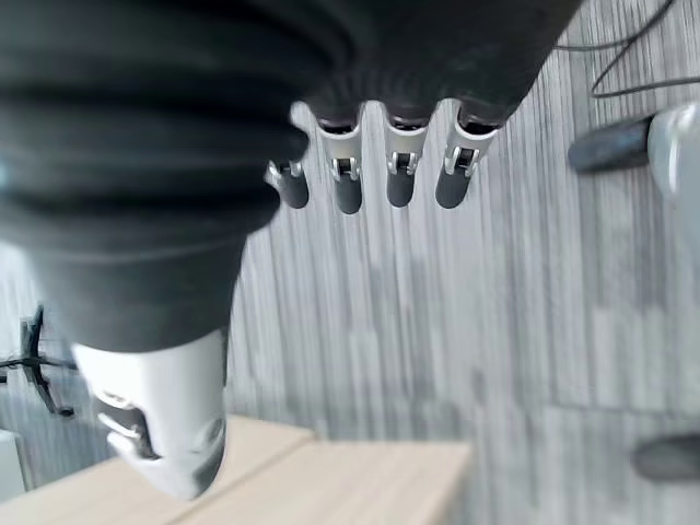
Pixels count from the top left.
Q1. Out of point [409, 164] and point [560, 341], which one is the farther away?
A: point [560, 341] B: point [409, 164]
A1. A: point [560, 341]

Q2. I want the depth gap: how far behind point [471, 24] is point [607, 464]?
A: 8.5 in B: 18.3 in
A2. B: 18.3 in

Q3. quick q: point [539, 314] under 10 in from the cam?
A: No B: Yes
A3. A: No

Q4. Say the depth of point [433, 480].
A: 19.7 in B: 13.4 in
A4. A: 19.7 in

